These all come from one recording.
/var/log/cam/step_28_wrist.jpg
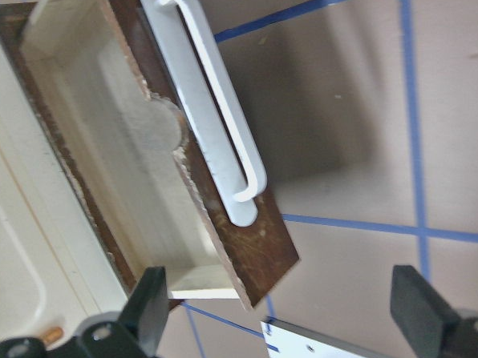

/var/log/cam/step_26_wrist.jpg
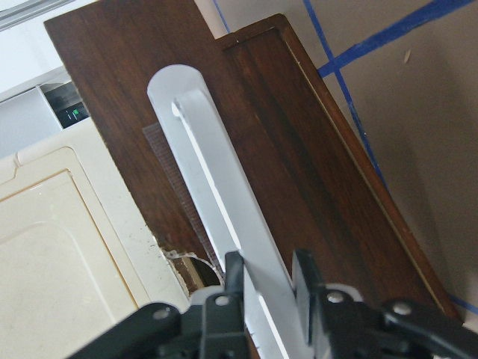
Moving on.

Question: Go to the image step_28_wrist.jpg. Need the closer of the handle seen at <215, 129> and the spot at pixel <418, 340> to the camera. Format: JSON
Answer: {"estimate": "spot at pixel <418, 340>"}

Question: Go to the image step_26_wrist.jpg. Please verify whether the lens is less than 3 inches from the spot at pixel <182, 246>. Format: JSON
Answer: {"estimate": false}

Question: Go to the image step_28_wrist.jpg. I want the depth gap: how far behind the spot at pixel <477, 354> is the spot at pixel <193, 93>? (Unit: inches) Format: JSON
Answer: {"estimate_in": 6.9}

